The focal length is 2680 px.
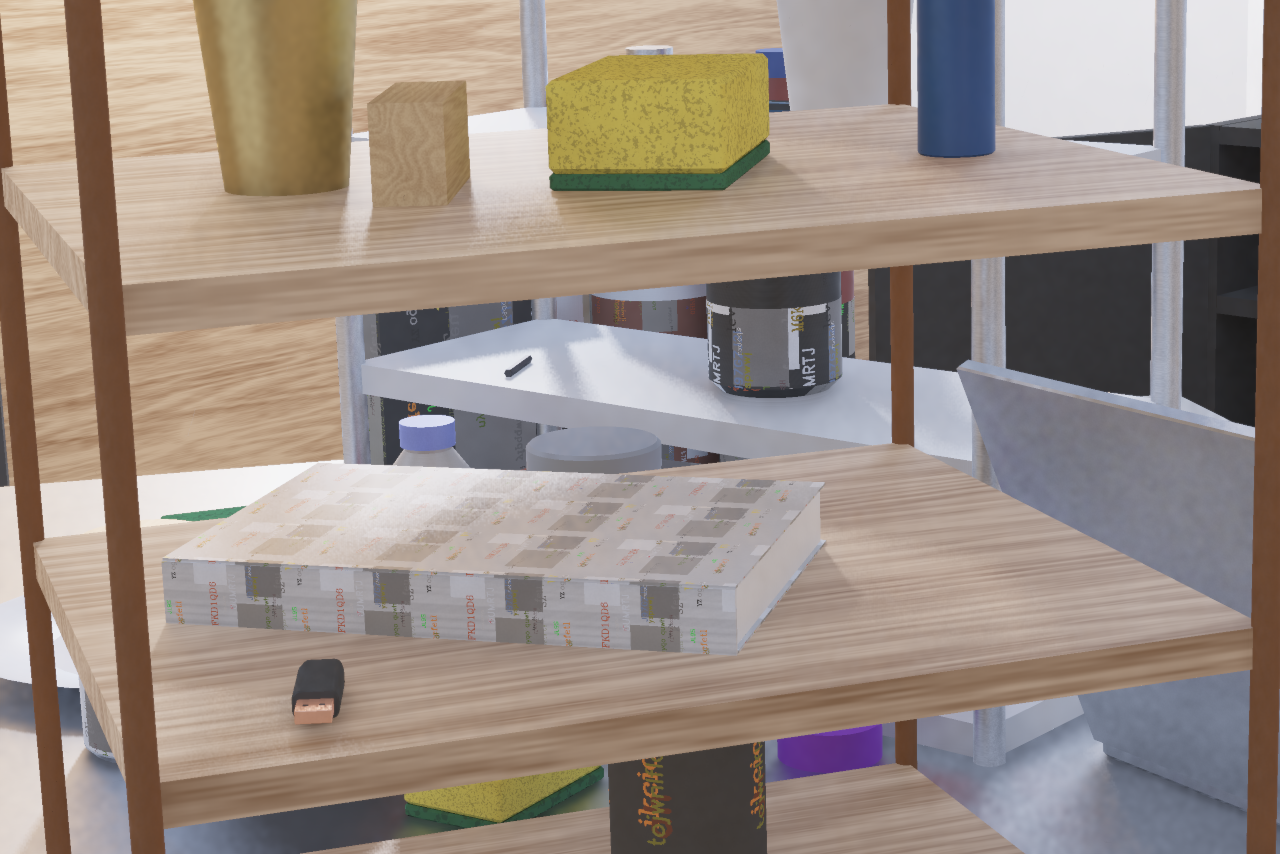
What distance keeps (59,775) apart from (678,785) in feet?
0.869

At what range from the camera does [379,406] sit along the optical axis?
168.8 centimetres

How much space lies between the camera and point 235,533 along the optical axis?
1.018 metres

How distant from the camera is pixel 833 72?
4.325 feet

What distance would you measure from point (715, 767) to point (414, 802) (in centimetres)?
21.8

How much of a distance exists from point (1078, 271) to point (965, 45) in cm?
155.1

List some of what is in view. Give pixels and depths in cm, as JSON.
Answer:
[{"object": "sponge", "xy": [658, 122], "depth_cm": 94.5}, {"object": "plug", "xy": [318, 691], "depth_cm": 87.8}]

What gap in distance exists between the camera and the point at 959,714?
4.356 ft

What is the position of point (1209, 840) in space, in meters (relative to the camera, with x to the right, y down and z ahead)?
(0.256, 0.186, 1.204)

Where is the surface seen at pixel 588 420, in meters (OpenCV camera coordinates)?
(-0.028, -0.004, 1.446)

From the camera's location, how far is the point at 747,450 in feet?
4.513

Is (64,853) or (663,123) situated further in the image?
(64,853)

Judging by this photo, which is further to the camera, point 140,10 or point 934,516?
point 140,10

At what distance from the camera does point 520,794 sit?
124.4cm

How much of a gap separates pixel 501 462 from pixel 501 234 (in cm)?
88.0

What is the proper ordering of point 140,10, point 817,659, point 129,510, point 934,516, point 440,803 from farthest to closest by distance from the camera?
1. point 140,10
2. point 440,803
3. point 934,516
4. point 817,659
5. point 129,510

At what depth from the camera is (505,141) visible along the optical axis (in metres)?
1.109

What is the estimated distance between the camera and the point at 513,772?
0.865m
